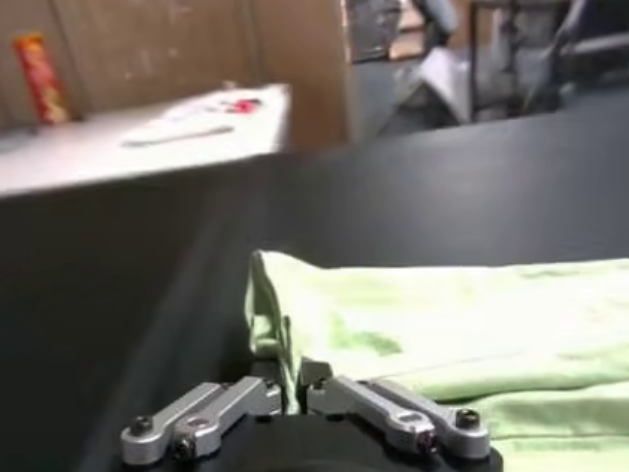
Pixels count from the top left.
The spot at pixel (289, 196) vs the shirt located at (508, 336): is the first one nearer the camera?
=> Nope.
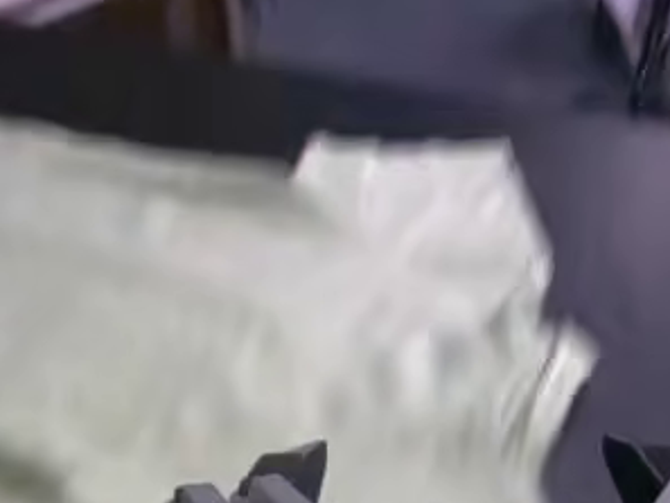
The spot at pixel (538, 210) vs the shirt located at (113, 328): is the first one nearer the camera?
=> Nope.
